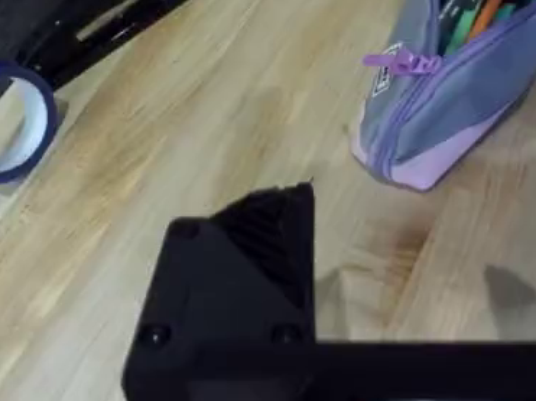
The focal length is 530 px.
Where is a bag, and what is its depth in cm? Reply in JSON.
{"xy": [493, 54], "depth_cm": 32.8}
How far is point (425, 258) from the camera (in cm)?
36.8
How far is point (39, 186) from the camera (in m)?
0.44
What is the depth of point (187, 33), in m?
0.49
